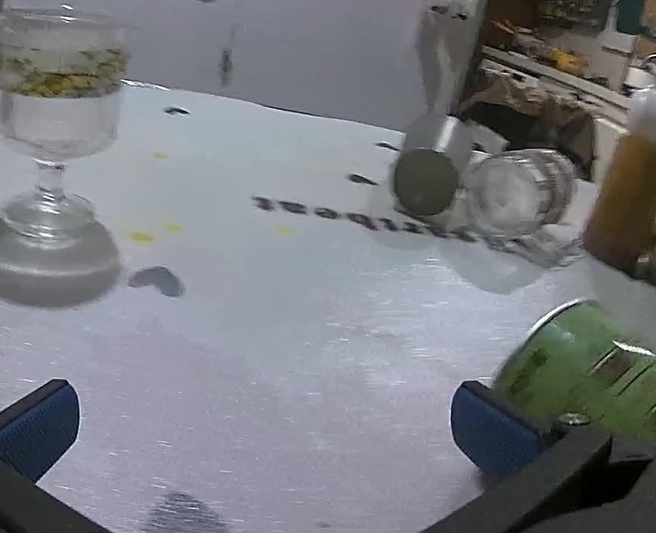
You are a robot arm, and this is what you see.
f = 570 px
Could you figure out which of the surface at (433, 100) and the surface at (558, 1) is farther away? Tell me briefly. The surface at (558, 1) is farther.
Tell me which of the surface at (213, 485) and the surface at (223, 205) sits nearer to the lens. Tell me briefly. The surface at (213, 485), I think.
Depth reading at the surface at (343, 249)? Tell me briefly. Estimated at 14.3 inches.
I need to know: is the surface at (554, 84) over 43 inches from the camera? yes
